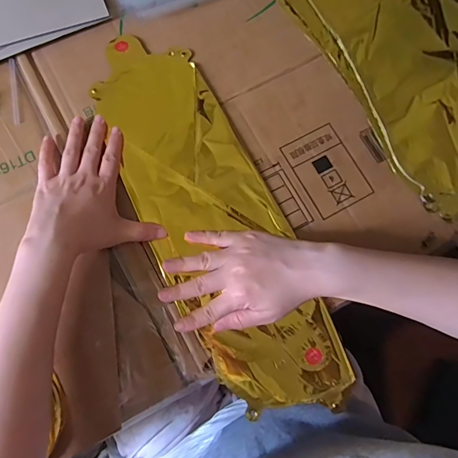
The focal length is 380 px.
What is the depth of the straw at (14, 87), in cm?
41.9
